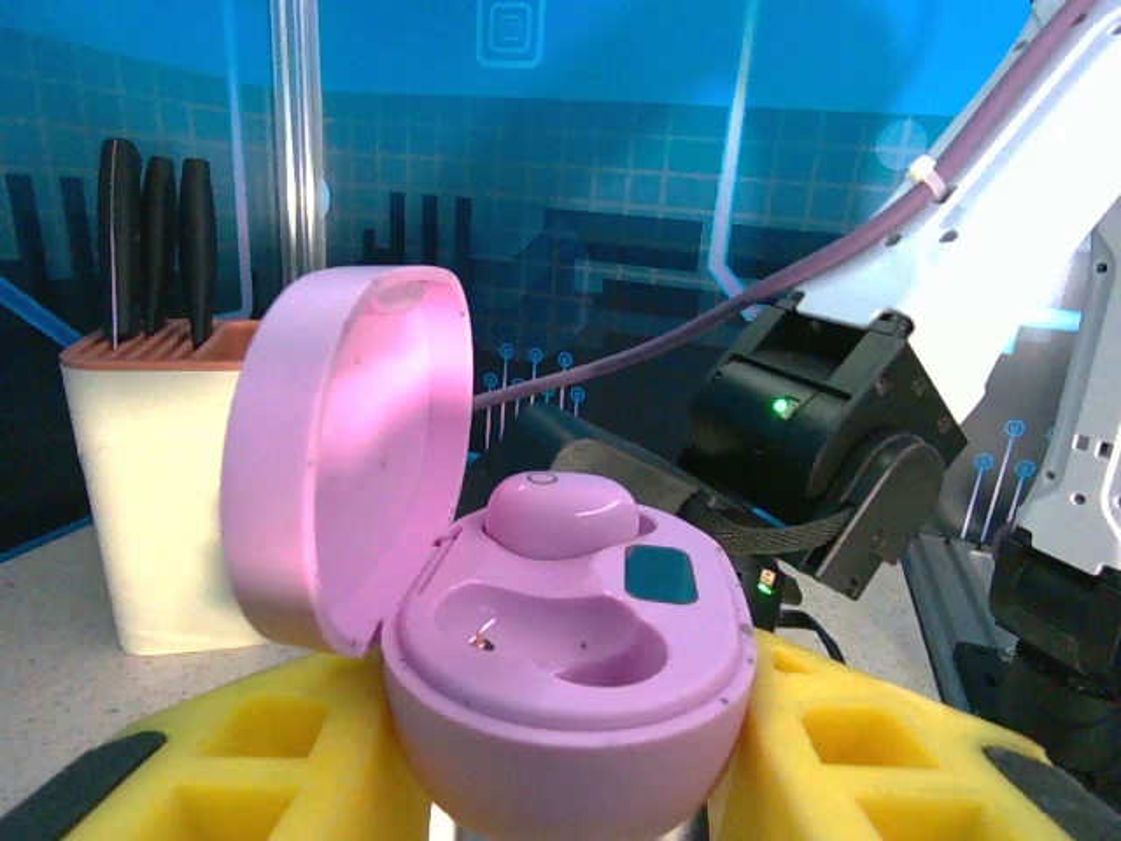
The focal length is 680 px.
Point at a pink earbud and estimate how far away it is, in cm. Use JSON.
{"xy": [547, 515], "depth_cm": 8.2}
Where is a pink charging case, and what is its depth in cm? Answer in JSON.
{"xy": [563, 631], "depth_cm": 7.3}
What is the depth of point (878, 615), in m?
0.56
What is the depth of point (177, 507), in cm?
41.7
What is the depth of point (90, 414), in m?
0.39
